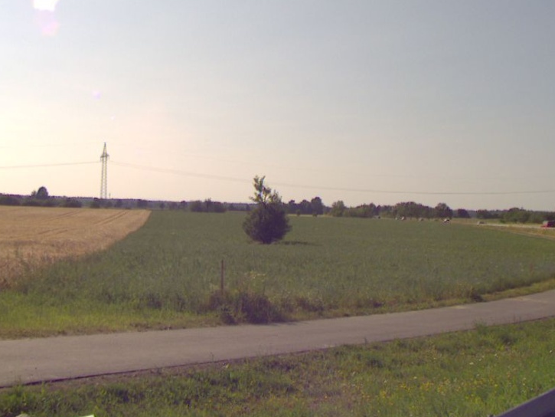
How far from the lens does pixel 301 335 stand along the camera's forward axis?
46.6 feet

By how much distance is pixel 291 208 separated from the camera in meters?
78.3

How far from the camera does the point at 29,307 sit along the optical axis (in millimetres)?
15983

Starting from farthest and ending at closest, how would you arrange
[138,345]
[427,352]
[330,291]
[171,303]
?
[330,291]
[171,303]
[427,352]
[138,345]

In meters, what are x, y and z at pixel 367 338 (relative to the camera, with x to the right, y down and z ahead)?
(1.62, 2.31, 14.35)

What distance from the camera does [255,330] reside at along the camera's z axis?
14623 millimetres

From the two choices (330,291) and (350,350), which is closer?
(350,350)

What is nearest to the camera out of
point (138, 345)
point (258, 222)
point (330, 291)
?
point (138, 345)

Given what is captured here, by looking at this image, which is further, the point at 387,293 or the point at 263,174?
the point at 263,174

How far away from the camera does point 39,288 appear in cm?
1797

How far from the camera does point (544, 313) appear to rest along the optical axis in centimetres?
2256

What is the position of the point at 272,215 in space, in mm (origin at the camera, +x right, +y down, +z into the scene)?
(-660, 697, 75736)

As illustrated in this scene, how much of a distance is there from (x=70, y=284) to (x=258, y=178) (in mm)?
58267

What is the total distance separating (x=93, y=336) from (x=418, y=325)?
8054 mm

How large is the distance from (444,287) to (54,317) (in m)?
17.2

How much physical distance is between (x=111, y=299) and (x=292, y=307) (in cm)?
461

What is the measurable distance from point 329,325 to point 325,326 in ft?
1.51

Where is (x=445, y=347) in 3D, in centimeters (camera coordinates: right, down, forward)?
(296, 240, 1411)

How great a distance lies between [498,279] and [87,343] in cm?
2461

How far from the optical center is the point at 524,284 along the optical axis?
35829 mm

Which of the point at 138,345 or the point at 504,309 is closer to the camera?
the point at 138,345

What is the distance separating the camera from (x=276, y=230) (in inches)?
2989

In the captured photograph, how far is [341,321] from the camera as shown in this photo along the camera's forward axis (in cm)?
1747
